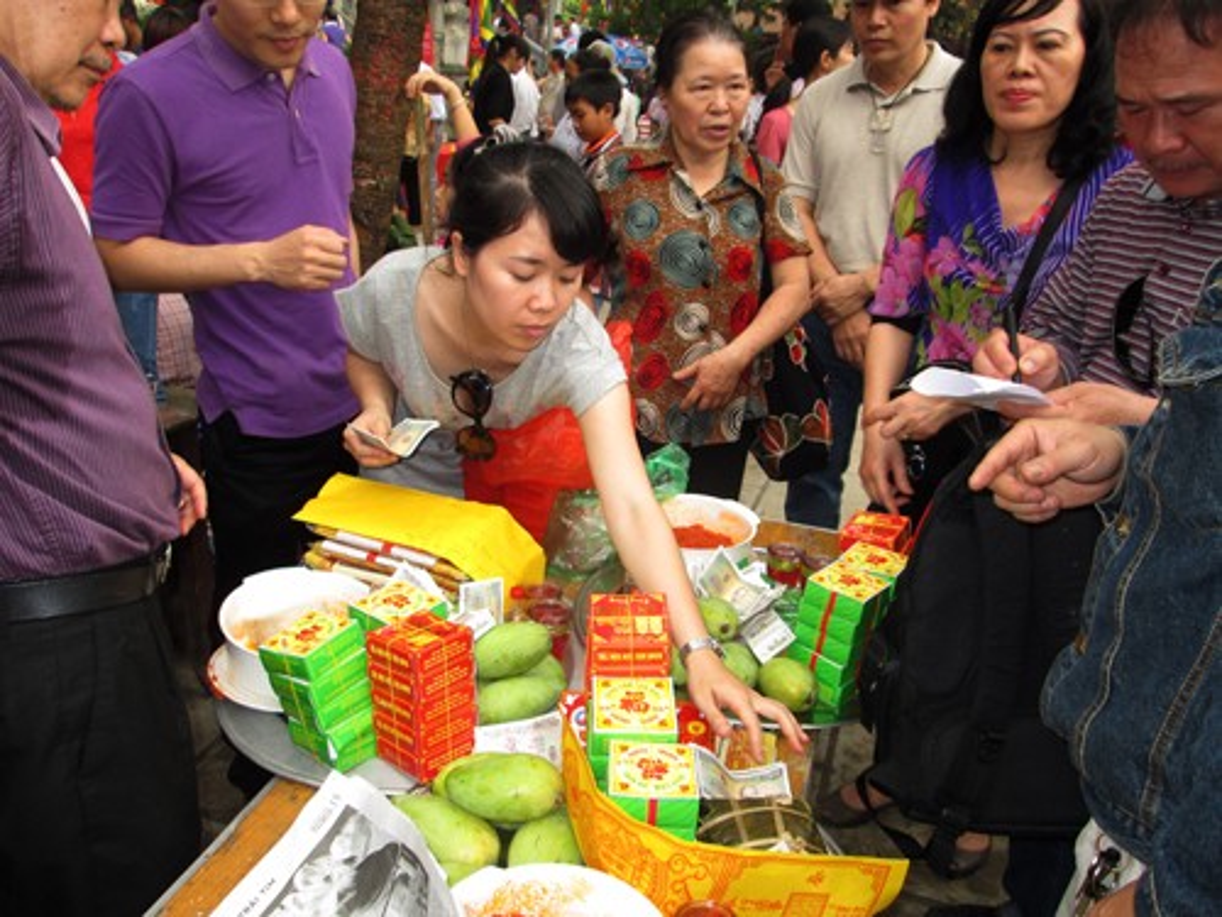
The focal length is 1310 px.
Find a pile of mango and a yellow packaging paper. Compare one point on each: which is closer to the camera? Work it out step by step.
Pile of mango: at (494, 813), depth ≈ 139.5 cm
Yellow packaging paper: at (431, 526), depth ≈ 175.0 cm
Depths: 139.5 < 175.0
Answer: pile of mango
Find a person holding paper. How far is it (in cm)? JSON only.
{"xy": [524, 370], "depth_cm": 192.7}
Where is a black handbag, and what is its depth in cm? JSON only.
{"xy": [976, 673], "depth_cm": 154.5}
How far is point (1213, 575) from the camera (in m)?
1.146
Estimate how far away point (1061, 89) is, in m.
1.964
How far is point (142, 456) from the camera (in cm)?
158.5
